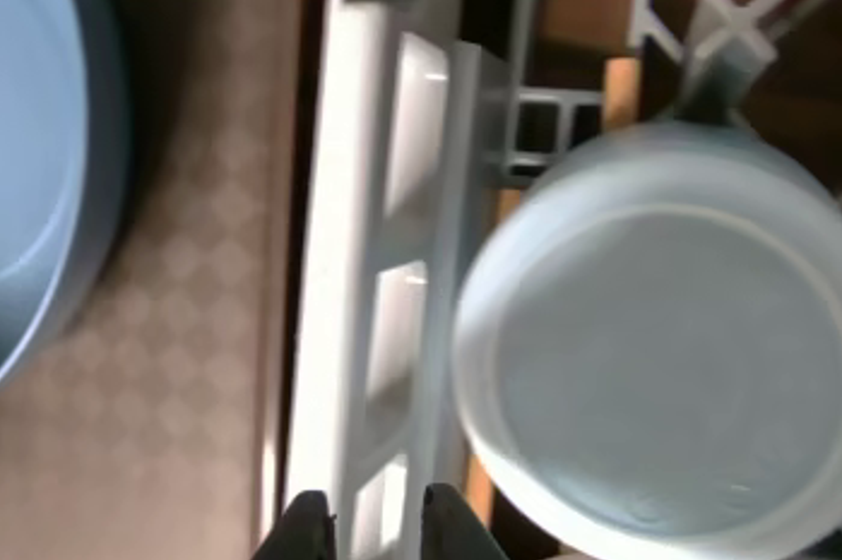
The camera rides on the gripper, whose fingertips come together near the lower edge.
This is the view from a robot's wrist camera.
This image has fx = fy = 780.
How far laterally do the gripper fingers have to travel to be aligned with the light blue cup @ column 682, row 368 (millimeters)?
About 41 millimeters to the right.

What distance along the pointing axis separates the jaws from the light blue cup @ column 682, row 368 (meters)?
About 0.013 meters.

